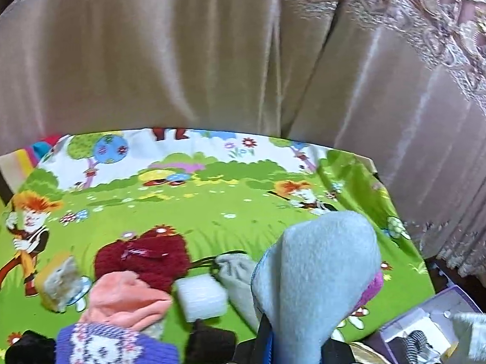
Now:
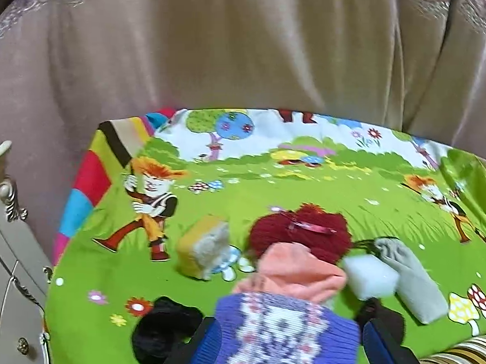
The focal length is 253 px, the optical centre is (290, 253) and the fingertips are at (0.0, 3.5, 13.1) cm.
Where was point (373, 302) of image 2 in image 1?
[197, 324]
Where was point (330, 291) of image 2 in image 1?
[153, 316]
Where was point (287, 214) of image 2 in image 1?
[125, 242]
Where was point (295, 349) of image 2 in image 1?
out of view
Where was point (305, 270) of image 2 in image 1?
[127, 298]
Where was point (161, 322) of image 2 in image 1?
[23, 353]
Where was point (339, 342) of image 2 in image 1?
out of view
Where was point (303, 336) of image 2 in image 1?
[121, 362]
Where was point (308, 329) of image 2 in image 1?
[124, 355]
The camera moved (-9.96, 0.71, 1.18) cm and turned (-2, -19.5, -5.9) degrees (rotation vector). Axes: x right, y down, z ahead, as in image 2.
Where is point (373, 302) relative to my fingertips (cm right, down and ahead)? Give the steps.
In image 1: (197, 324)
Lens distortion: too large to triangulate
Depth ≈ 24.3 cm
Right of the camera ≈ 8.4 cm
Down from the camera ≈ 4.9 cm
From the fingertips = (right, down, depth) - fingertips = (8.4, 4.9, 24.3) - (0.0, 3.5, 13.1) = (8.4, 1.4, 11.2) cm
Would the fingertips close on that exact spot? no
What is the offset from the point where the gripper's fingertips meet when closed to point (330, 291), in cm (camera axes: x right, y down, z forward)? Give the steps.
In image 1: (153, 316)
Lens distortion: too large to triangulate
Depth ≈ 24.4 cm
Right of the camera = (x - centre x) × depth / focal length = (330 - 290) × 24.4 / 253 = 3.9 cm
Down from the camera = (y - centre y) × depth / focal length = (291 - 253) × 24.4 / 253 = 3.7 cm
From the fingertips = (right, down, depth) - fingertips = (3.9, 3.7, 24.4) - (0.0, 3.5, 13.1) = (3.9, 0.2, 11.3) cm
Would the fingertips close on that exact spot? no
